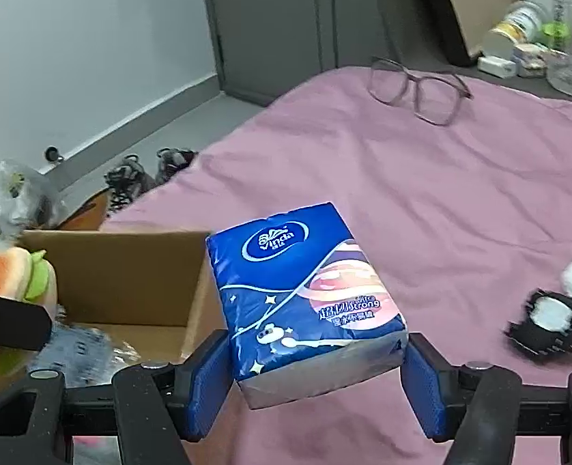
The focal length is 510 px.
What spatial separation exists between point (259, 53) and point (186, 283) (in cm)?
134.6

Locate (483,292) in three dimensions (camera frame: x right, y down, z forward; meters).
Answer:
(0.144, 0.045, 0.352)

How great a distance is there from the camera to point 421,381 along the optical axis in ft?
0.360

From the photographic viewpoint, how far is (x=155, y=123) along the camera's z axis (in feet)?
5.147

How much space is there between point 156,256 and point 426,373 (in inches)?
9.49

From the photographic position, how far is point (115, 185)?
1.157 m

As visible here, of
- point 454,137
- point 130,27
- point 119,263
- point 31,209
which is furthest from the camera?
point 130,27

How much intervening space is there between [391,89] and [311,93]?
0.329 ft

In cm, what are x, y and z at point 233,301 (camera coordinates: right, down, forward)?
(-1.5, 2.0, 14.4)

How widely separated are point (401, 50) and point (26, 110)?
103.6 cm

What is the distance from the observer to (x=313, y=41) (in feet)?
4.493

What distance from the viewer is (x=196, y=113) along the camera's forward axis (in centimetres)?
164.8

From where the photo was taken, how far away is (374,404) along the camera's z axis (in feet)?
0.990

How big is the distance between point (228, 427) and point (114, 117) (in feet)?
4.465

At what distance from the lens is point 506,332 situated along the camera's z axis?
0.321 m

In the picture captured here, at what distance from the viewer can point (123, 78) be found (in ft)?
4.727

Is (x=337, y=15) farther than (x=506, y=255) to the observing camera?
Yes

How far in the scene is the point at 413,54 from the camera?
0.724 meters

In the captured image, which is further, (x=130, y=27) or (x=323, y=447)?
(x=130, y=27)

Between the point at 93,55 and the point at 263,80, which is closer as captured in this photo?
the point at 93,55

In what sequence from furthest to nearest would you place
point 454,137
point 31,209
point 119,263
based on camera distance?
point 31,209, point 454,137, point 119,263

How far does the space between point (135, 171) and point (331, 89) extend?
707 mm

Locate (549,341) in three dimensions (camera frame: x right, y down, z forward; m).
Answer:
(0.169, 0.072, 0.293)
